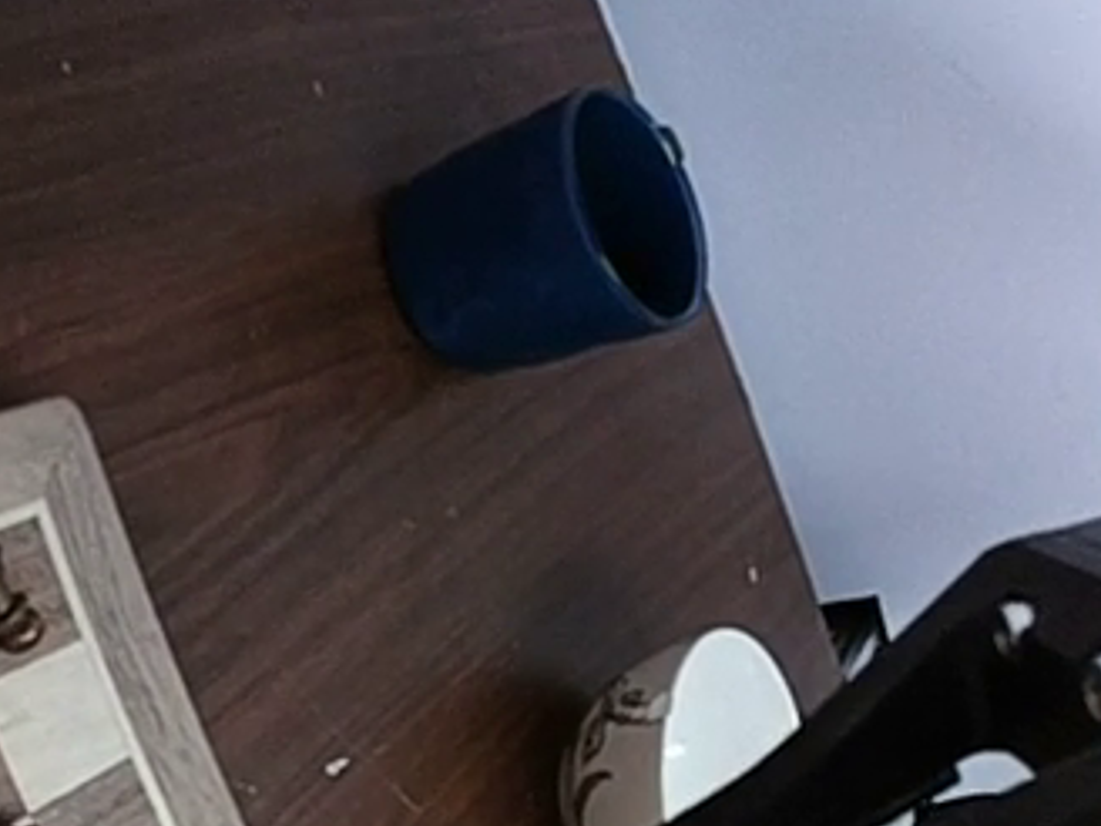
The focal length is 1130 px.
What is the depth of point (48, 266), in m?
0.266
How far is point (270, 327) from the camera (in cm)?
33.4
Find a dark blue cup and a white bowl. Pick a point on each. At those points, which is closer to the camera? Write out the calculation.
Dark blue cup: pixel (545, 243), depth ~ 34.9 cm
White bowl: pixel (699, 713), depth ~ 39.5 cm
Comparison: 34.9 < 39.5
Answer: dark blue cup
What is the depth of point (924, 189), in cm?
58.0
